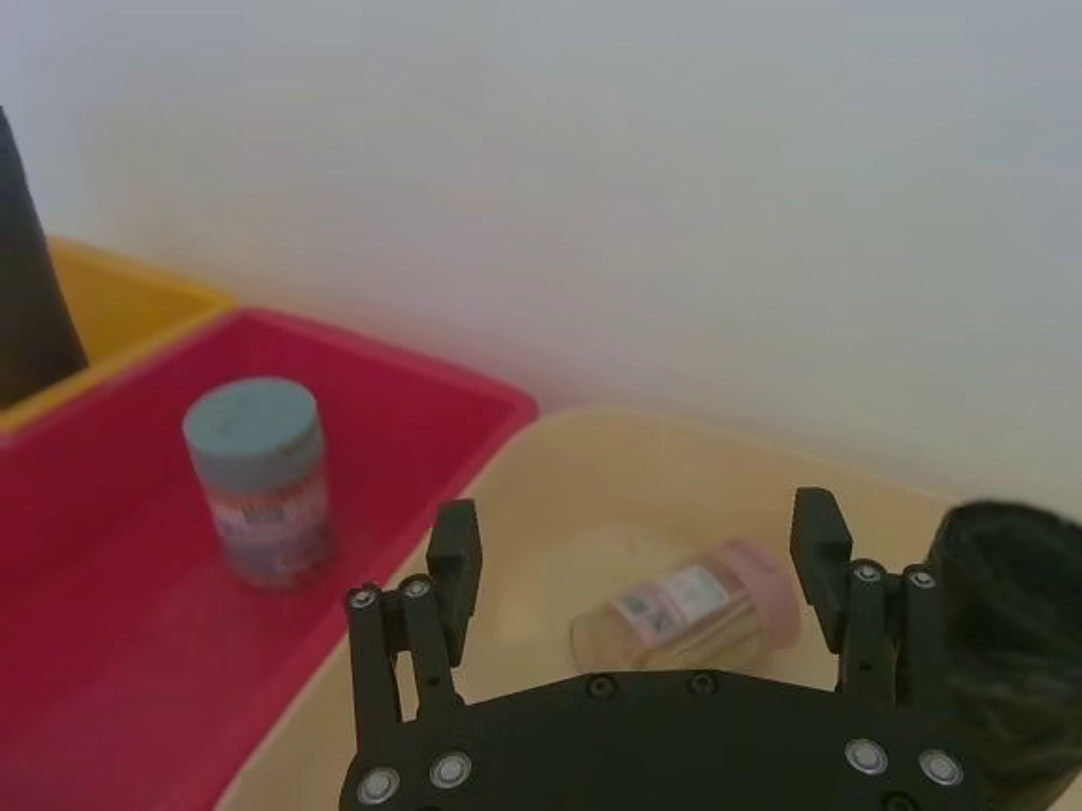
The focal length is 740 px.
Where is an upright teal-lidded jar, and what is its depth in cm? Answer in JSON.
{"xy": [261, 483], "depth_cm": 28.2}
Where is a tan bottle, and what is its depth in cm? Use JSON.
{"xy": [687, 600], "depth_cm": 24.4}
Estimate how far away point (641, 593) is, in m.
0.249
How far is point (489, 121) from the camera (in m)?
0.330
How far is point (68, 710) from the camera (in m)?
0.269
